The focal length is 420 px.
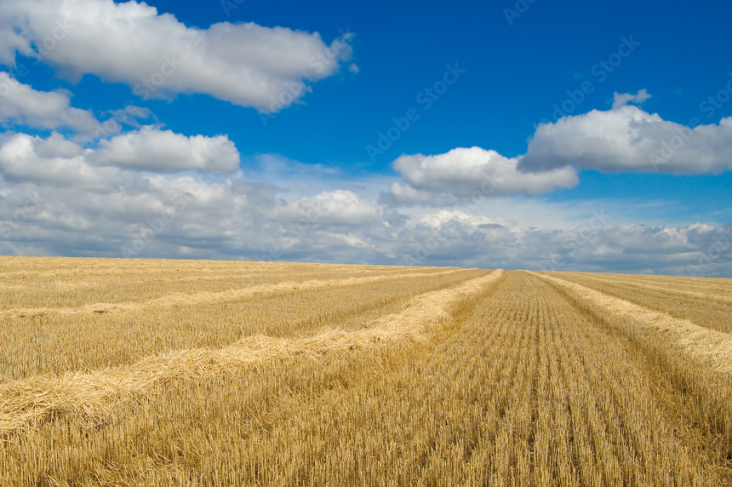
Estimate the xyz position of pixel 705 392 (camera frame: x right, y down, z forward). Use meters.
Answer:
(5.45, 2.41, 6.90)

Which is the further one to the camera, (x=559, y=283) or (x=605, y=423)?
(x=559, y=283)

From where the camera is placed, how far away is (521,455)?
453 centimetres

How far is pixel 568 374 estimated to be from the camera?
8.09 meters

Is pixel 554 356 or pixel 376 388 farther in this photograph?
pixel 554 356

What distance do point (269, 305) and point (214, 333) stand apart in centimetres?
643

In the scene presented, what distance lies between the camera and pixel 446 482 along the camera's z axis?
12.7ft

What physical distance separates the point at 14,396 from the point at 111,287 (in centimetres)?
1879

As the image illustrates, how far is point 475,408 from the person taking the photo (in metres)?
5.93

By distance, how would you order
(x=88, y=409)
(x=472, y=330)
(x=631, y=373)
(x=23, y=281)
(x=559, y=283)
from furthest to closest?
(x=559, y=283), (x=23, y=281), (x=472, y=330), (x=631, y=373), (x=88, y=409)

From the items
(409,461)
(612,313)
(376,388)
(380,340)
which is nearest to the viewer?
(409,461)

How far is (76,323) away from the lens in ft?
36.7

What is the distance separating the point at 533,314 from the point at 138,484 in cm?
1630

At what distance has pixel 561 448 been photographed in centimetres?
475

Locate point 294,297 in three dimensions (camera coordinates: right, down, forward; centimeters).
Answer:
(-354, 272, 2084)

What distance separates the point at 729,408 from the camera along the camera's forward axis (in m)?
6.06

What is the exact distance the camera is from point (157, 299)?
17.2m

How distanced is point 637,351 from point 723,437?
5653 millimetres

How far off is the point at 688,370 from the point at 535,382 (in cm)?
315

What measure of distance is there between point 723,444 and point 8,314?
16389mm

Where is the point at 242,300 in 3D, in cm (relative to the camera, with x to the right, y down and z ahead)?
(-579, 267, 1954)

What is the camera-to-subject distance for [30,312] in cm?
1251

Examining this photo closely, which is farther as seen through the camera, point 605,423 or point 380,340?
point 380,340
